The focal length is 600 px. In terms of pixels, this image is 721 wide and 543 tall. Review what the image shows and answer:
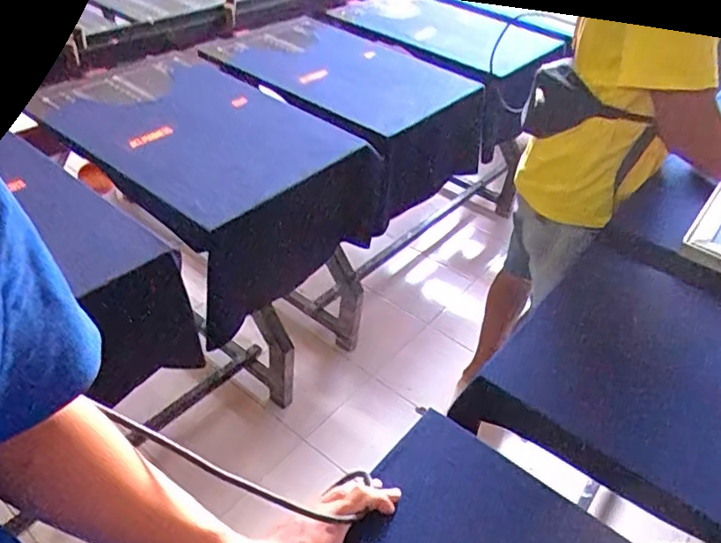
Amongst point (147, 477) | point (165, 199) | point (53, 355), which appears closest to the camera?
point (53, 355)

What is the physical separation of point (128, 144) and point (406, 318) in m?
1.26

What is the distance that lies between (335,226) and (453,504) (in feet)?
2.27

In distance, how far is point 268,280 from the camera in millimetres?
1167

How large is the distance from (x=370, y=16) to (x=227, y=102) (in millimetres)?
904

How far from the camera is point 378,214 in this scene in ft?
4.82

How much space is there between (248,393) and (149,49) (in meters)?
1.03

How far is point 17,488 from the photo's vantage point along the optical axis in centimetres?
43.8

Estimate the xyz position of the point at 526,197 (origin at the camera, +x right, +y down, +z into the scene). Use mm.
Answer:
(377, -166, 1352)

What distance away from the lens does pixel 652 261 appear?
40.95 inches

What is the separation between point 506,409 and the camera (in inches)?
31.54

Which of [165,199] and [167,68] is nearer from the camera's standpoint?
[165,199]

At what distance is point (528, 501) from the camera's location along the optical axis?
0.62 metres

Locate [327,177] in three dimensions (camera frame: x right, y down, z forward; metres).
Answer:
(-0.065, -0.187, 1.192)

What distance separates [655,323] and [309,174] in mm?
716

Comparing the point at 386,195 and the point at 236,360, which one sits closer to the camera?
the point at 386,195

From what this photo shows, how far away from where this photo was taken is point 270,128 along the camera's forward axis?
1270 mm

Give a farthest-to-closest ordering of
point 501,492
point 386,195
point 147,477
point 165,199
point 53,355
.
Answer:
1. point 386,195
2. point 165,199
3. point 501,492
4. point 147,477
5. point 53,355

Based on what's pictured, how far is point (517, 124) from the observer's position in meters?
1.44

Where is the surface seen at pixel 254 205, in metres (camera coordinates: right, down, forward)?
(-0.208, -0.129, 1.172)

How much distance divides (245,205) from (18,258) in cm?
85.8

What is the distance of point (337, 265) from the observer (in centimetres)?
193.9
